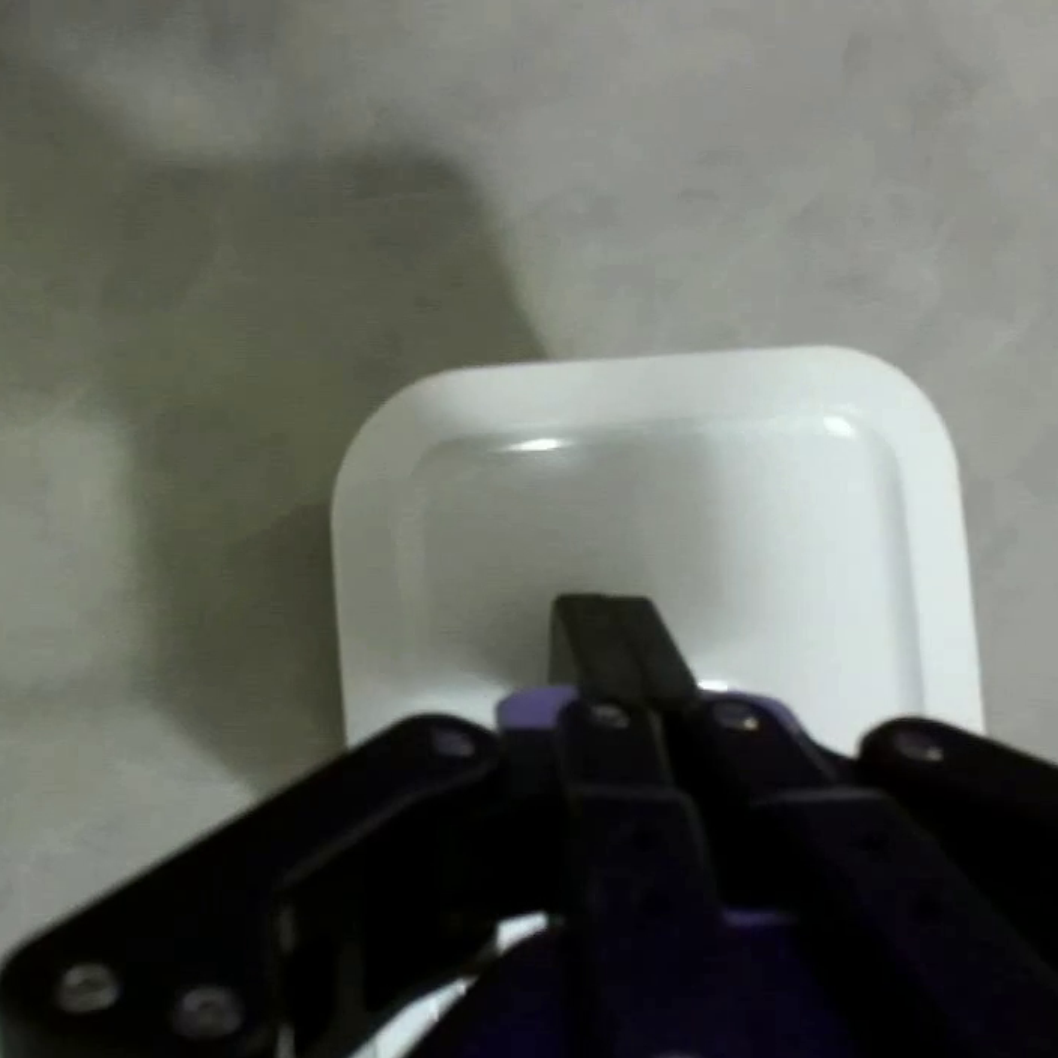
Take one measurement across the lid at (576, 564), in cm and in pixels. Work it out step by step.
Actual size ≈ 10.7 cm
Endpoints: (334, 579), (967, 541)
Size in pixels = sqrt((967 - 334)^2 + (579 - 541)^2) = 634 px
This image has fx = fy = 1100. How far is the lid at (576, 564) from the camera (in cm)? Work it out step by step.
Depth = focal length * actual size / size in pixels = 1100 * 10.7 / 634 = 18.6 cm
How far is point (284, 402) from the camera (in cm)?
33.3
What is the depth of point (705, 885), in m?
0.091
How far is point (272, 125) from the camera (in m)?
0.331
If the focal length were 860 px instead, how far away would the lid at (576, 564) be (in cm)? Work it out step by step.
Depth = focal length * actual size / size in pixels = 860 * 10.7 / 634 = 14.5 cm
